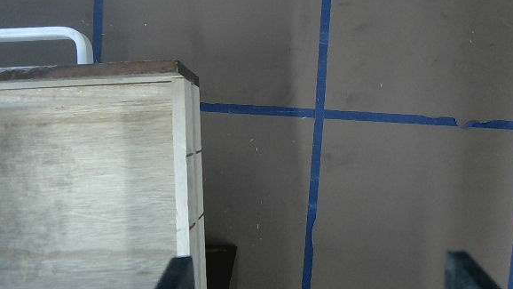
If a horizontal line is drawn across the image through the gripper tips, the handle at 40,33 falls above it.
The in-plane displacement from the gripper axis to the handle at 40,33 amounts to 199 mm to the left and 101 mm up.
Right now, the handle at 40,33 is 274 mm from the gripper tips.
